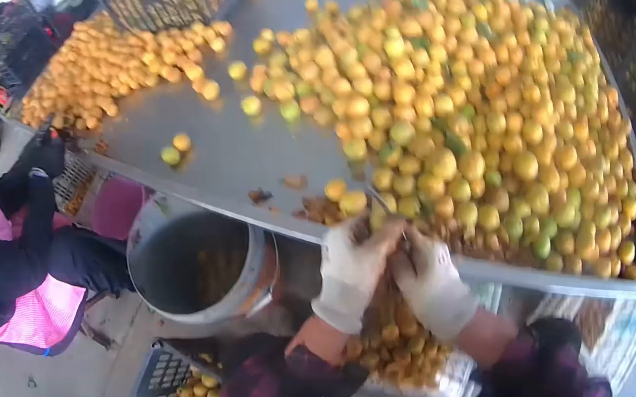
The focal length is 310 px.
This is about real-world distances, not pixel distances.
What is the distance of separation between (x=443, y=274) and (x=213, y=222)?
0.67 meters

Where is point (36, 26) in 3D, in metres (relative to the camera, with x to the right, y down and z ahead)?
(-2.378, -1.372, 1.392)

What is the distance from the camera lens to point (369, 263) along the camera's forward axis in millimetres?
284

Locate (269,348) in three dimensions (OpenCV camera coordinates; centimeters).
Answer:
(-5.3, 18.0, 32.6)

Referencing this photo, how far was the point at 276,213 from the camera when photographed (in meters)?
0.53

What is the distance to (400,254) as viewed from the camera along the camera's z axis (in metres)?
0.32

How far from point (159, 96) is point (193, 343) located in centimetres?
69.3

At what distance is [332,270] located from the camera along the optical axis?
30.8 centimetres

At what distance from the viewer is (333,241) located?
0.32 meters

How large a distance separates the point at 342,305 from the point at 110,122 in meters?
0.86

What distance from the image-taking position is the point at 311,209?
1.724ft

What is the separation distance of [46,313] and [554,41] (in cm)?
137.6

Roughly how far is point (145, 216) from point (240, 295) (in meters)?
0.30

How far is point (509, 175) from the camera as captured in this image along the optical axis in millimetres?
477

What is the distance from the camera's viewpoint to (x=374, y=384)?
1.861ft

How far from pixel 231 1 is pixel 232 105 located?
1.697 ft

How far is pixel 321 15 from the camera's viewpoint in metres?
0.75

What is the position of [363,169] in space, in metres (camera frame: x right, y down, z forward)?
(0.084, -0.052, 0.554)
